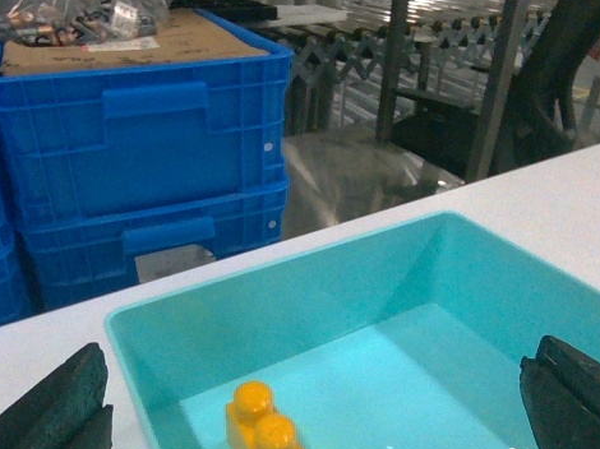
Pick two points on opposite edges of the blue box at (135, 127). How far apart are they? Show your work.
Physical size ≈ 30.5 cm
Endpoints: (7, 163), (285, 86)
Size in pixels = sqrt((285 - 7)^2 + (163 - 86)^2) = 288 px
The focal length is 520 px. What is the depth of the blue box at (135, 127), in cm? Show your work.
Depth = focal length * physical size / size in pixels = 520 * 30.5 / 288 = 55.1 cm
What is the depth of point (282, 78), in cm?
58.5
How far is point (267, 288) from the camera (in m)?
0.40
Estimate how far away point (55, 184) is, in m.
0.53
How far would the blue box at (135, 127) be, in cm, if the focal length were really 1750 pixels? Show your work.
Depth = focal length * physical size / size in pixels = 1750 * 30.5 / 288 = 185.3 cm
